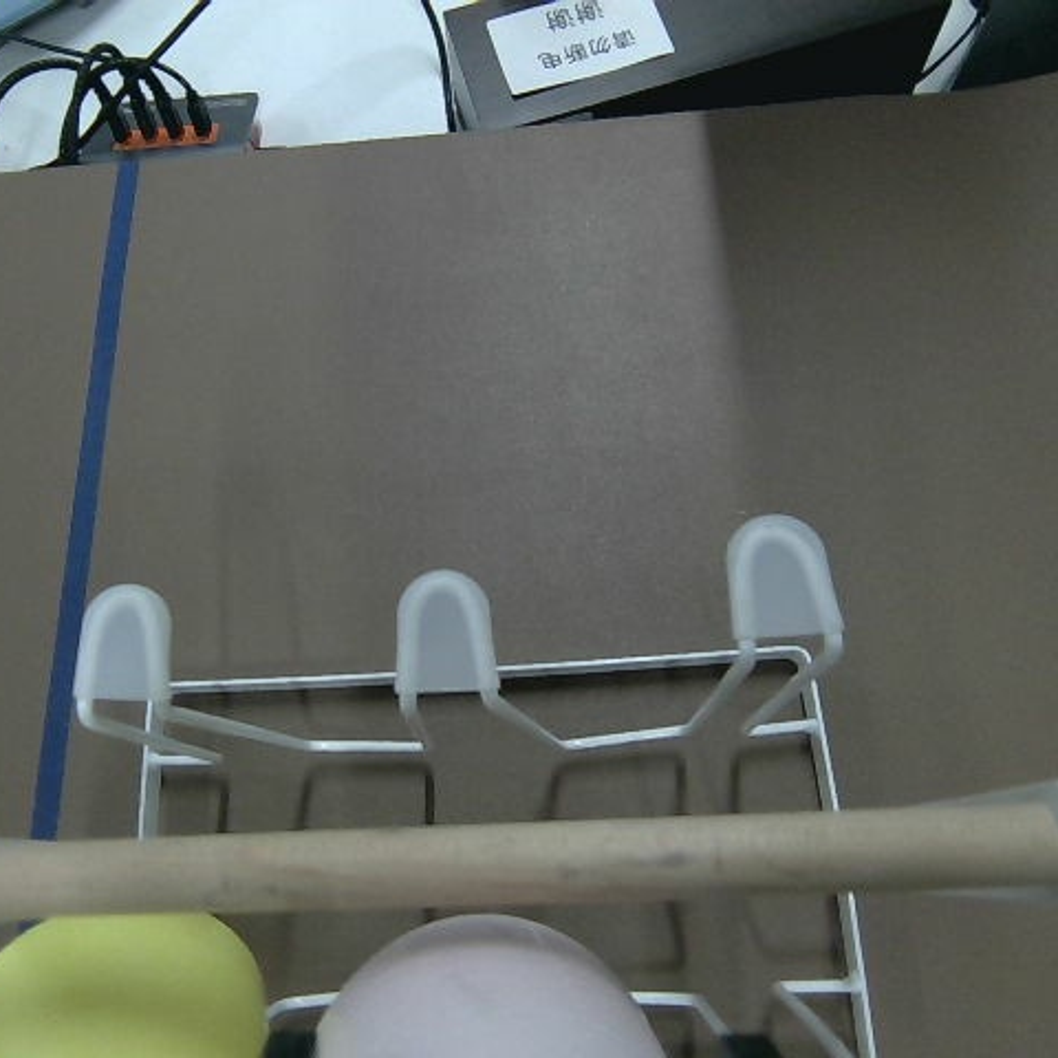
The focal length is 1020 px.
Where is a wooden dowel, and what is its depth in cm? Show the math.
Location: (940, 847)
Edges: (448, 827), (451, 907)
Size in pixels = √((451 − 448)² + (907 − 827)²) = 80 px
True size ≈ 1.4 cm
Distance from the camera = focal length × true size / size in pixels = 1020 × 1.4 / 80 = 17.9 cm
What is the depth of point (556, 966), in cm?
16.4
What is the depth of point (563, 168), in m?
0.427
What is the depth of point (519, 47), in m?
0.494
